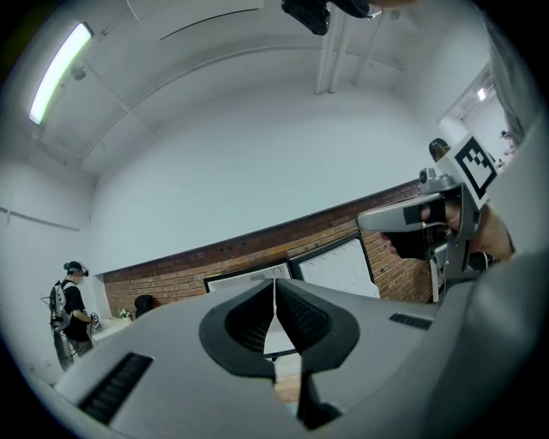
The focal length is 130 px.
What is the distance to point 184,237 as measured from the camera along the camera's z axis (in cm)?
86.4

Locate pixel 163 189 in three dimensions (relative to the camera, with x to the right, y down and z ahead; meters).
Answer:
(-1.012, -0.252, 0.959)

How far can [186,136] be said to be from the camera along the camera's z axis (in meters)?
1.067

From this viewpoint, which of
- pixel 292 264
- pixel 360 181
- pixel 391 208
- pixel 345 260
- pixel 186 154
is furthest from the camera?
pixel 186 154

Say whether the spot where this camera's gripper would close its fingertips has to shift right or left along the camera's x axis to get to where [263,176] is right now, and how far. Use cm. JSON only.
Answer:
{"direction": "left", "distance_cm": 8.5}

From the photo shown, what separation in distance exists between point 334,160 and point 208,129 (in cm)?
121.5

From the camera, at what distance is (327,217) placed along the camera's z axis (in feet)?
3.195

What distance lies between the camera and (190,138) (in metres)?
1.056

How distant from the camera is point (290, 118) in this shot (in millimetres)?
1044

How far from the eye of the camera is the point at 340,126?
1.020m

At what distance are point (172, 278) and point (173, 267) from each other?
0.099 m

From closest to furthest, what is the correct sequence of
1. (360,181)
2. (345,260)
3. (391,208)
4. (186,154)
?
(391,208)
(345,260)
(360,181)
(186,154)

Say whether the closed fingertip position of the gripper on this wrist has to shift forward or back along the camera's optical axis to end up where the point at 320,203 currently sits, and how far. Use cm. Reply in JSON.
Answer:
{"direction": "forward", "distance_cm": 76.2}

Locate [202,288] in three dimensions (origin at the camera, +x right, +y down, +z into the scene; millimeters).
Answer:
(-587, 587, 910)

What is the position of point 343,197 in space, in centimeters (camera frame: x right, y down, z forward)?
(50.7, -14.5, 87.6)

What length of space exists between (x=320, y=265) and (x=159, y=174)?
1550 mm

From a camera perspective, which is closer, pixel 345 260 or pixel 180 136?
pixel 345 260

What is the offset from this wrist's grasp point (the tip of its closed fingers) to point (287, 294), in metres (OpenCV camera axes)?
(0.002, 0.004, -0.022)

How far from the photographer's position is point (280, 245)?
37.44 inches

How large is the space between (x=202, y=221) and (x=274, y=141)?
0.858m

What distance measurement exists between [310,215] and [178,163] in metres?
1.265

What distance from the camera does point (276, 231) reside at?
0.975m

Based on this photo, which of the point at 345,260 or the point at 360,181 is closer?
the point at 345,260

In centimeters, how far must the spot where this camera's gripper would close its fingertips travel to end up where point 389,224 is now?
13.3

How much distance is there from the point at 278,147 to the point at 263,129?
25.4cm

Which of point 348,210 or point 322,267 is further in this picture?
point 348,210

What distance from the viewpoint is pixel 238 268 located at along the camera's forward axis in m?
0.932
